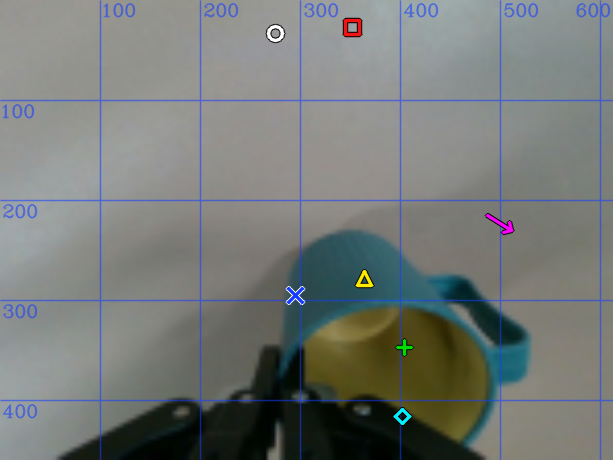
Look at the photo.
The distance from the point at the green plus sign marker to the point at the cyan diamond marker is 10.3 cm.
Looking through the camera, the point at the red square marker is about 22.5 cm away.
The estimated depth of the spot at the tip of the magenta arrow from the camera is 25.3 cm.
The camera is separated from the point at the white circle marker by 22.6 cm.
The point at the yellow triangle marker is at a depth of 14.9 cm.
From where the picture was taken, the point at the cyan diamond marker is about 10.6 cm away.
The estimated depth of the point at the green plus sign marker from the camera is 20.6 cm.
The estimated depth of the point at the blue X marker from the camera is 17.4 cm.
